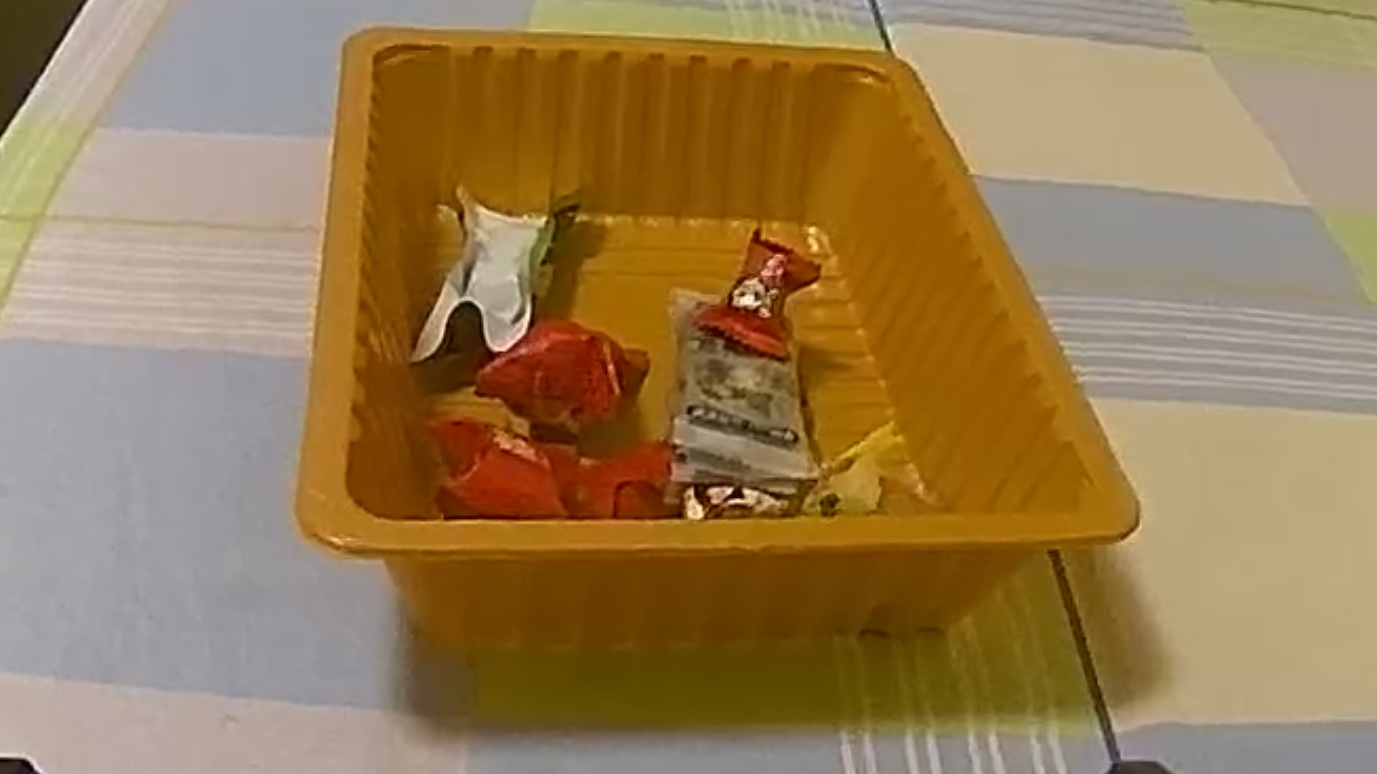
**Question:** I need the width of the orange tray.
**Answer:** 21.3 cm

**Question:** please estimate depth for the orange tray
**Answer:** 44.2 cm

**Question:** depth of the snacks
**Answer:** 50.2 cm

